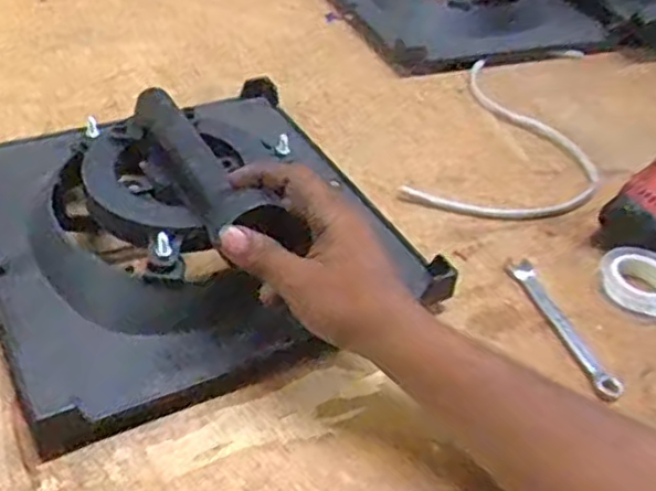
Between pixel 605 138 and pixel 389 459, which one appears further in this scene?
pixel 605 138

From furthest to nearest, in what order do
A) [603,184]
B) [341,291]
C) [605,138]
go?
[605,138] > [603,184] > [341,291]

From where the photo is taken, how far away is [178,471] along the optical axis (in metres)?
0.428

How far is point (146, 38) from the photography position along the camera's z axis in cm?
81.9

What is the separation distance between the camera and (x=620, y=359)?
537 millimetres

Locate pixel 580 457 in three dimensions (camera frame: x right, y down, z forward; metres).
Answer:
(0.133, 0.112, 0.402)

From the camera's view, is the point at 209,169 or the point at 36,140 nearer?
the point at 209,169

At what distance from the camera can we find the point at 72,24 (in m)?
0.812

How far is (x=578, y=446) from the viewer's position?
40.3cm

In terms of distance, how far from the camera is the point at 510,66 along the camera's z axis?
84.4 centimetres

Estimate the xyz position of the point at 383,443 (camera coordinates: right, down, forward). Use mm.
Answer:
(34, 121, 462)

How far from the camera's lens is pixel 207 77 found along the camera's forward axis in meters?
0.771

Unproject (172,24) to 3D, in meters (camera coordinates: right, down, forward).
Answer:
(-0.175, -0.249, 0.848)

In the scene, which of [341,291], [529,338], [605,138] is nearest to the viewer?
[341,291]

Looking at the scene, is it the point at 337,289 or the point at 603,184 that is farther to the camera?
the point at 603,184

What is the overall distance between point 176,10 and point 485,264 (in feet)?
1.648

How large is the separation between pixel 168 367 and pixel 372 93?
41.2 centimetres

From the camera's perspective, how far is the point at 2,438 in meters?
0.429

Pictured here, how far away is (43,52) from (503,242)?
0.496 m

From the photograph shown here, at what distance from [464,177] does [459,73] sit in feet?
0.586

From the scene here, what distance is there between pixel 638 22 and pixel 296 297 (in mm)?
669

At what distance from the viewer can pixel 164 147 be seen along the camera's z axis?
52.3 cm

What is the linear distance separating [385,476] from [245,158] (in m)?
0.254
